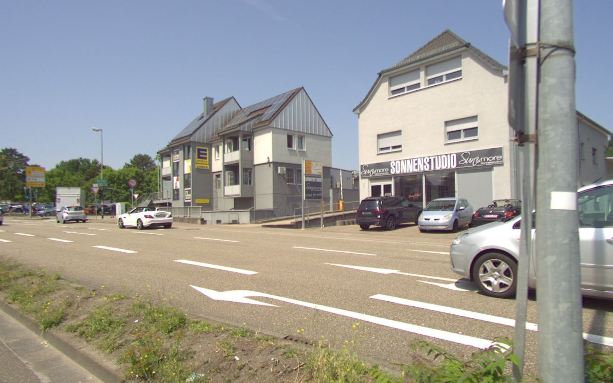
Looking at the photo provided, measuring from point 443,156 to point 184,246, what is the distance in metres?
15.5

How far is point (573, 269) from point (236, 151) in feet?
118

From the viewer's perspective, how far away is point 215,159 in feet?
137

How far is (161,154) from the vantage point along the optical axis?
158 ft

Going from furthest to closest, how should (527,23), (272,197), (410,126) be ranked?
(272,197), (410,126), (527,23)

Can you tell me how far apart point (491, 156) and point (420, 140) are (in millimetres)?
4388

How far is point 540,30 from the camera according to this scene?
1.38 m

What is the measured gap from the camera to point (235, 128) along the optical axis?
1390 inches

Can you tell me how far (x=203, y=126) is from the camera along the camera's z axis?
1633 inches

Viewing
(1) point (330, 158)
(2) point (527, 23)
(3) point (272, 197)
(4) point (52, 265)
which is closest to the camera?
(2) point (527, 23)

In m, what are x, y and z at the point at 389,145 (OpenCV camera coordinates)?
(5.38, -2.89, 25.27)

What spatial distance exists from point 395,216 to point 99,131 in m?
39.1

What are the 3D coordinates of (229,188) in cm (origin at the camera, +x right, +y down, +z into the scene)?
(-734, -26, 3697)

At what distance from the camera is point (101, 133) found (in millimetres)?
45323

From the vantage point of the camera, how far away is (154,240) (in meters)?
15.7

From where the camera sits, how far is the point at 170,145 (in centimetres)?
4328

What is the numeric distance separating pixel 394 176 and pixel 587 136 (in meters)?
18.7

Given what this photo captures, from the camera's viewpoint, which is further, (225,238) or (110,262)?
(225,238)

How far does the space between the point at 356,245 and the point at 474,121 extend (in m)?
12.9

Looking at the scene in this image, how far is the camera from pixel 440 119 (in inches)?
886

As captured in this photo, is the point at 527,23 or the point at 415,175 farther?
the point at 415,175

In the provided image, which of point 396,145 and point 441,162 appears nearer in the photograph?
point 441,162

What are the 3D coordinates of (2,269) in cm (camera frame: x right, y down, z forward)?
(-539, 135, 691)
